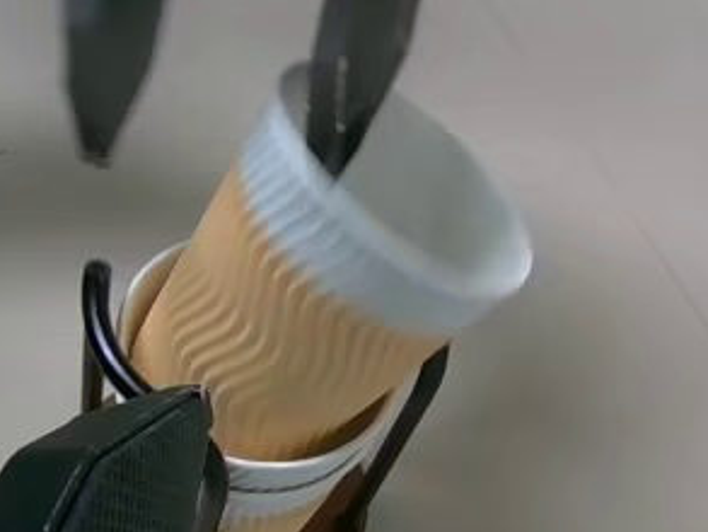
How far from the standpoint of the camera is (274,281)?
0.700 ft

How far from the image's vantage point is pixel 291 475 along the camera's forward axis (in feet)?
0.793

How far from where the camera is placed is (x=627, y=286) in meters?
0.456

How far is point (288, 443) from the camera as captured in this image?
9.57 inches

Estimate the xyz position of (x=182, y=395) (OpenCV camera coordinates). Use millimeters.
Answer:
(-18, 14, 101)

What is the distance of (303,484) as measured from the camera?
251 millimetres

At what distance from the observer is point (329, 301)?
0.211 m

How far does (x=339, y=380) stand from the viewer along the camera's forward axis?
228 mm

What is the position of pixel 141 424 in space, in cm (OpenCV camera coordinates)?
(-1.9, 1.4, 8.8)

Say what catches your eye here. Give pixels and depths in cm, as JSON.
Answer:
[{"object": "paper cup", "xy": [250, 499], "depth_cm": 24.8}]

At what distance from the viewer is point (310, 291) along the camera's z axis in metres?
0.210
